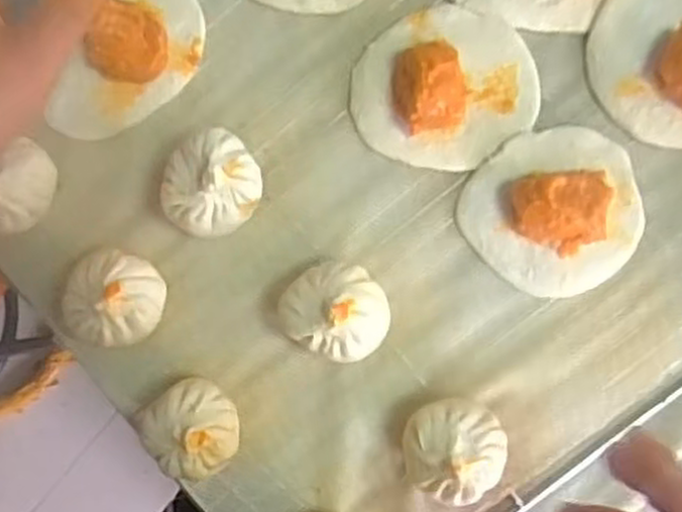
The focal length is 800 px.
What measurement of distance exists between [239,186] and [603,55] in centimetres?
20.6

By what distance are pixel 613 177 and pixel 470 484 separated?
7.09 inches

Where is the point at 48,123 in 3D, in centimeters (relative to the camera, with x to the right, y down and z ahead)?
(-16.3, -7.2, 44.0)

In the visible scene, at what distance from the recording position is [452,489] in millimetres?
416

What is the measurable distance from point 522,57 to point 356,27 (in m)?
0.090

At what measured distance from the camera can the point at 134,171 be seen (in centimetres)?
44.5

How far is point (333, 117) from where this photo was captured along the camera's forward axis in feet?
1.479

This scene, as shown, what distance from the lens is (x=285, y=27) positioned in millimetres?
450

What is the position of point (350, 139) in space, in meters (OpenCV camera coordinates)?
(0.003, -0.062, 0.453)

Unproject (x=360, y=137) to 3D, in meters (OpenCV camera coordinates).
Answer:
(0.009, -0.063, 0.454)

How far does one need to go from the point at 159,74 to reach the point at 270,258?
117 mm

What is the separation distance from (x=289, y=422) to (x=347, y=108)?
0.179m

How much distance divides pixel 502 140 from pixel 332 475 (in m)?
0.207

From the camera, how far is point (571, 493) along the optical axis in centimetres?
45.7

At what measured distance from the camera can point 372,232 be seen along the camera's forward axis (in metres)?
0.448

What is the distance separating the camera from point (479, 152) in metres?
0.451

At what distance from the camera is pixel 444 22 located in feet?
1.484

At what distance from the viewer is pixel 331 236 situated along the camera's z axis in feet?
1.482
